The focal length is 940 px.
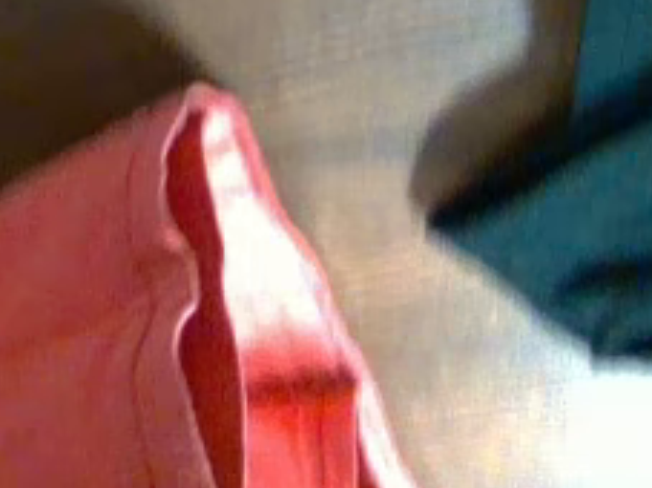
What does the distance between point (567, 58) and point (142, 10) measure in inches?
3.14

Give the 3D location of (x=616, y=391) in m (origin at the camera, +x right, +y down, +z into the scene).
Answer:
(0.066, 0.035, 0.230)

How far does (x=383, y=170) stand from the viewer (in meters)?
0.197

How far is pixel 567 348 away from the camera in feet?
0.731

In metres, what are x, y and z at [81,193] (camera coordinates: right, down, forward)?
(-0.052, -0.011, 0.191)

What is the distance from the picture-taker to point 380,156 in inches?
7.70

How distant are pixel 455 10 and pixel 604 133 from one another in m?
0.034

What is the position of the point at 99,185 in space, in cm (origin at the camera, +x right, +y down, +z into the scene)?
(-4.7, -1.2, 19.0)

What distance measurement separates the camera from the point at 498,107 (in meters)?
0.189

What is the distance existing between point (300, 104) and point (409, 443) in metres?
0.099

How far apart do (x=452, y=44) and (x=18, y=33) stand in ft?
0.278

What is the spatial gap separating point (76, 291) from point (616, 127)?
0.109 m

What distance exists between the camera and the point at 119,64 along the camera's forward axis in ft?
0.610

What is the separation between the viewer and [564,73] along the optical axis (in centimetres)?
18.4

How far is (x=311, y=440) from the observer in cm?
22.0

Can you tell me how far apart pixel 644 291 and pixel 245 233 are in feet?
0.254

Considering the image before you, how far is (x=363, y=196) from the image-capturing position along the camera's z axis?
201 mm

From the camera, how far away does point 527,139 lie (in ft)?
0.631
